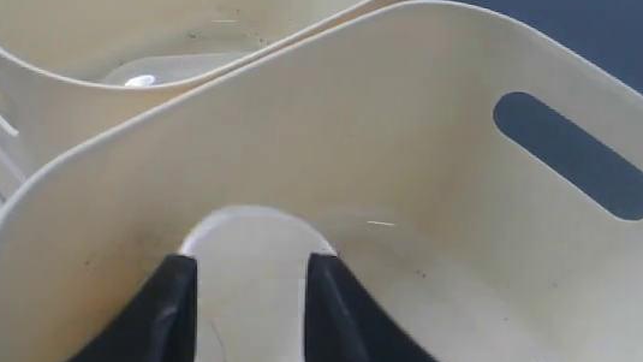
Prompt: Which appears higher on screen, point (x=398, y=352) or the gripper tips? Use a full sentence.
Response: In the frame, the gripper tips appear higher than point (x=398, y=352).

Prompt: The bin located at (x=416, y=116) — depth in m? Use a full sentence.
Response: Measured from the camera, the bin located at (x=416, y=116) is 0.296 metres away.

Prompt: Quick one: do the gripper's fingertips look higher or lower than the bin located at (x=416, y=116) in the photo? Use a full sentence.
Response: The gripper's fingertips are lower in the photo.

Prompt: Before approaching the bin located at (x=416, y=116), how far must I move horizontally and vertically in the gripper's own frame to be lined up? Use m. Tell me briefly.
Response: Move the gripper 0.082 metres right and 0.021 metres down.

